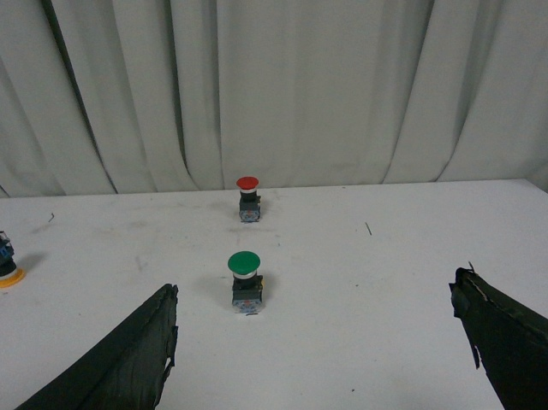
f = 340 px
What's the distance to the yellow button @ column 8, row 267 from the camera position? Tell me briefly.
Close to 476 mm.

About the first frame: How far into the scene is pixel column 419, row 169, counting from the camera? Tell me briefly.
Close to 696 mm.

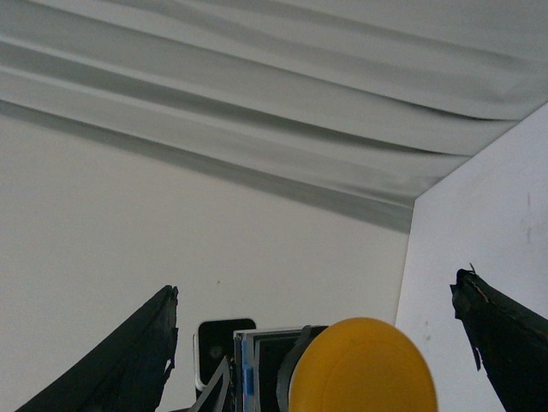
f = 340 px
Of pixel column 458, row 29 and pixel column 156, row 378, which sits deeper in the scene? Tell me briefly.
That's pixel column 458, row 29.

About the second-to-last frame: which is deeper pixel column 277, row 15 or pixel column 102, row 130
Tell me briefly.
Pixel column 102, row 130 is further.

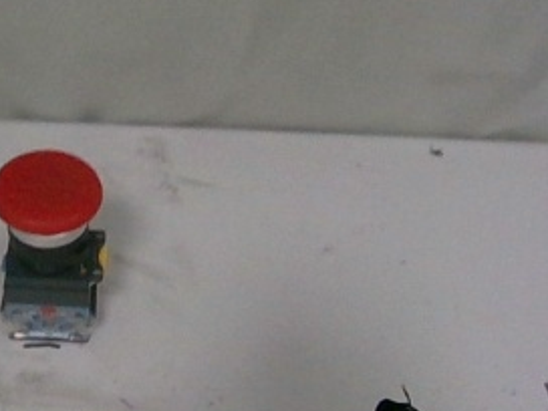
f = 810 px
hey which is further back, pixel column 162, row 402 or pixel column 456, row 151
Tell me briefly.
Pixel column 456, row 151, it's more distant.

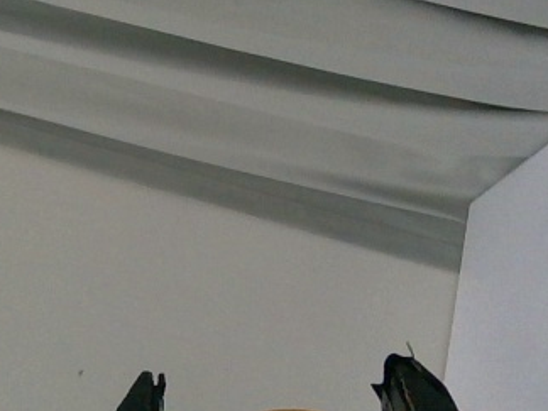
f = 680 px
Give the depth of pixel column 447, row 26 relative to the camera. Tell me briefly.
That's 538 mm.

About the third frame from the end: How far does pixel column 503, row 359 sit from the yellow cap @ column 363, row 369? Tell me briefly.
Just about 35 mm.

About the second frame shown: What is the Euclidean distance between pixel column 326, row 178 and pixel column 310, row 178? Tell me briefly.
42 mm or so.

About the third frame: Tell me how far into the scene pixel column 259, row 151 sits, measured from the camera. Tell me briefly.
About 404 mm from the camera.

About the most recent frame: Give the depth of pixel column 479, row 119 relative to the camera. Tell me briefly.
The depth is 666 mm.

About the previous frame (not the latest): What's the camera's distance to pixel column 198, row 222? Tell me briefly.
It's 366 mm away.

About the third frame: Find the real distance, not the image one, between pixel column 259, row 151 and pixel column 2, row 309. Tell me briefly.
The distance is about 161 mm.

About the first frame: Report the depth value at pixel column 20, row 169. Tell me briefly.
I'd estimate 661 mm.

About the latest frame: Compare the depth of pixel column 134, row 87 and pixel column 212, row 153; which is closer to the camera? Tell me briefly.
Looks like pixel column 134, row 87.

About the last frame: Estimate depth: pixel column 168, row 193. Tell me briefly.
About 837 mm from the camera.

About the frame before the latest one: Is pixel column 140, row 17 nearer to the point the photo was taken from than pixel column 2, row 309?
no

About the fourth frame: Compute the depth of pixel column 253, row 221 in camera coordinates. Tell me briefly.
842 mm.

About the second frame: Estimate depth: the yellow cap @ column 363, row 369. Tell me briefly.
Its depth is about 74 mm.

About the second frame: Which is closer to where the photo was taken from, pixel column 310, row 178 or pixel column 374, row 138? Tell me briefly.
It looks like pixel column 374, row 138 is nearer.

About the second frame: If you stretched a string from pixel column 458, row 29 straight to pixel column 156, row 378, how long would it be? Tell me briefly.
It comes to 410 mm.

